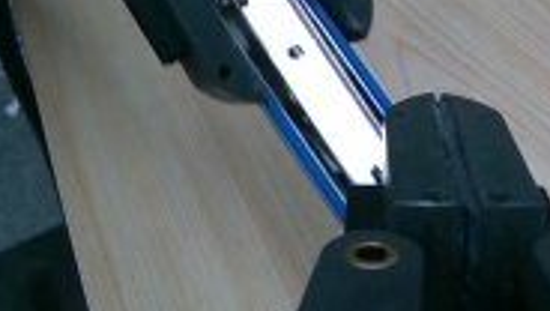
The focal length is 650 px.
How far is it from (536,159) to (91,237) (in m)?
0.142

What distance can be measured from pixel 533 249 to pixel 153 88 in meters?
0.201

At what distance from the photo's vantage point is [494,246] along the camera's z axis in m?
0.074

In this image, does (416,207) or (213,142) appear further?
(213,142)

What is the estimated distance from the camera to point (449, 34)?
0.756 feet

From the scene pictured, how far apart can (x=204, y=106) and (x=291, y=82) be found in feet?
0.308

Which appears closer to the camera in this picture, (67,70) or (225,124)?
(225,124)

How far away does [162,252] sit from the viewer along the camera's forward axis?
0.208m

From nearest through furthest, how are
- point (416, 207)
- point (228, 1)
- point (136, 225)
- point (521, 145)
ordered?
point (416, 207) < point (228, 1) < point (521, 145) < point (136, 225)

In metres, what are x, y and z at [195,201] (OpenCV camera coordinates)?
(-0.024, 0.014, 0.216)

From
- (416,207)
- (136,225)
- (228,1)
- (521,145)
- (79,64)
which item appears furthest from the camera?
(79,64)

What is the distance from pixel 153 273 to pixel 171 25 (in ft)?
0.287

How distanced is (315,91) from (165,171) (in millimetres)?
91

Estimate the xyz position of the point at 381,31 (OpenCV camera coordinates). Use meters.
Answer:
(0.040, -0.047, 0.241)

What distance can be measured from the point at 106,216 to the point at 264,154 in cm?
5.4

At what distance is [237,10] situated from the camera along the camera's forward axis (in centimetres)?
15.4

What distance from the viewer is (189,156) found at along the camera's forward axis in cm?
22.8

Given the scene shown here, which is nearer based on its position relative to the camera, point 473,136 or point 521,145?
point 473,136

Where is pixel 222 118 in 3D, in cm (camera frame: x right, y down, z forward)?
(-1.7, -1.3, 23.5)

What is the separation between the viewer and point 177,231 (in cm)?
21.1

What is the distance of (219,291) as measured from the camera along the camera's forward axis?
195mm

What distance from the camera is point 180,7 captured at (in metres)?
0.141

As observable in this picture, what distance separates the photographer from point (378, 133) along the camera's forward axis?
0.485 ft
